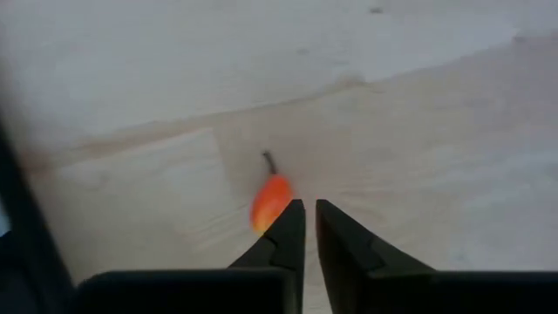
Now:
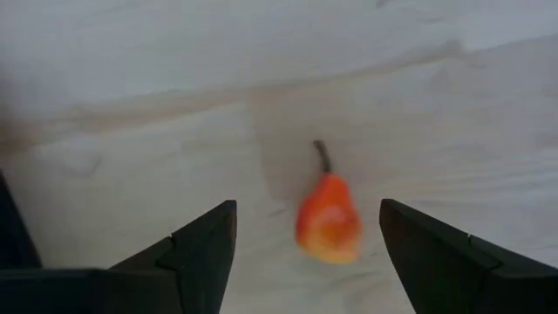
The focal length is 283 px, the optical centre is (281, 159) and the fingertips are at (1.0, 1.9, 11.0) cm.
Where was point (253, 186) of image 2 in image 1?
[221, 188]
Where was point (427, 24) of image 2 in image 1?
[336, 65]
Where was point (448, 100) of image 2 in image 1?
[358, 118]
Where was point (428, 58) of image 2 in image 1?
[340, 89]
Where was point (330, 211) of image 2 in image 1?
[274, 200]
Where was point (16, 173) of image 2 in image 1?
[43, 188]
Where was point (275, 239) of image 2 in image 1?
[238, 228]
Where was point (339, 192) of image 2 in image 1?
[282, 188]
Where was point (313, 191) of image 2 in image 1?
[263, 189]
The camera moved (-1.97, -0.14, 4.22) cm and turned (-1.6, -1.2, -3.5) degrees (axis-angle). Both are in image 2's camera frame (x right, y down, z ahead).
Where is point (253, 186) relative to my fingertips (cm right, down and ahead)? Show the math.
In image 1: (221, 188)
Lens distortion: small
Corrected for the turn = (221, 188) rotated by (1.6, 1.2, 3.5) degrees = (226, 176)
Disparity in x = 226 - 253 = -27 px
Pixels from centre = 226 - 281 = -55 px
Depth = (focal length * move right - pixels from centre * move ahead) / disparity = (283 * (-1.97) - (-55) * 4.22) / (-27) = (-557.51 - (-232.1)) / (-27) = -325.41 / (-27) = 12.1 cm
Right of the camera = (x - centre x) * depth / focal length = (253 - 281) * 12.1 / 283 = -1.2 cm
Down from the camera = (y - centre y) * depth / focal length = (186 - 159) * 12.1 / 283 = 1.2 cm
Offset = (right, down, depth) - fingertips = (-1.2, 1.2, 12.1) - (1.0, 1.9, 11.0) = (-2.2, -0.7, 1.1) cm
Between the fingers? maybe
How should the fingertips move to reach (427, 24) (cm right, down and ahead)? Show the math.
In image 1: (336, 65)
Lens distortion: small
Corrected for the turn = (336, 65) rotated by (1.6, 1.2, 3.5) degrees = (349, 59)
Disparity in x = 349 - 427 = -78 px
Pixels from centre = 349 - 281 = 68 px
Depth = (focal length * move right - pixels from centre * move ahead) / disparity = (283 * (-1.97) - 68 * 4.22) / (-78) = (-557.51 - 286.96) / (-78) = -844.47 / (-78) = 10.8 cm
Right of the camera = (x - centre x) * depth / focal length = (427 - 281) * 10.8 / 283 = 5.6 cm
Down from the camera = (y - centre y) * depth / focal length = (24 - 159) * 10.8 / 283 = -5.2 cm
Offset = (right, down, depth) - fingertips = (5.6, -5.2, 10.8) - (1.0, 1.9, 11.0) = (4.6, -7.1, -0.2) cm
Between the fingers? no
